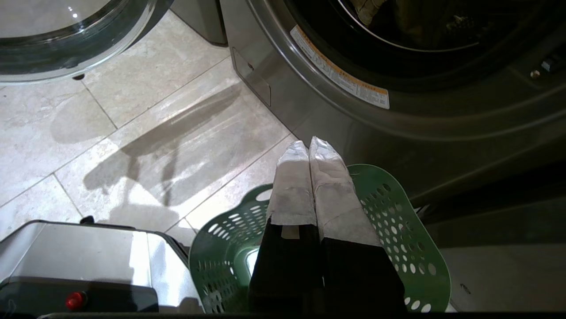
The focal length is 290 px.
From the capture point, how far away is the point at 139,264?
0.49 meters

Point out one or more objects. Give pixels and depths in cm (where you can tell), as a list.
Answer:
- washing machine (309, 89): 58.1 cm
- laundry basket (398, 221)

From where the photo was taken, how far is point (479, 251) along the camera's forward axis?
492mm

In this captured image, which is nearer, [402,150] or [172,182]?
[402,150]

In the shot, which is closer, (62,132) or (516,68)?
(516,68)

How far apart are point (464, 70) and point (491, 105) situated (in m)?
0.05

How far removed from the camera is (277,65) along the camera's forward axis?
0.62m

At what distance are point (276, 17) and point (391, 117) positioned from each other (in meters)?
0.29

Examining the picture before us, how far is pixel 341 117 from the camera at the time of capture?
1.873ft

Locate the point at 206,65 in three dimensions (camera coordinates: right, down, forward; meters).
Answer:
(-0.247, -0.304, 0.909)

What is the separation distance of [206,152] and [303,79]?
386mm

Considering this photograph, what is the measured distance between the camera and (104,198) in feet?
2.51

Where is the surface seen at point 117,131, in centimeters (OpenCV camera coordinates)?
(-48.3, -8.6, 82.5)

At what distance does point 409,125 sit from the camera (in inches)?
17.82

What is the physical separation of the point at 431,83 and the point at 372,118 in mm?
130

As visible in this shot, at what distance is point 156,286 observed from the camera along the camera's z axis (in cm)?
48.4

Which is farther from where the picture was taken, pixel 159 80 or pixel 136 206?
pixel 159 80

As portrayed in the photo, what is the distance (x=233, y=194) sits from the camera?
786mm
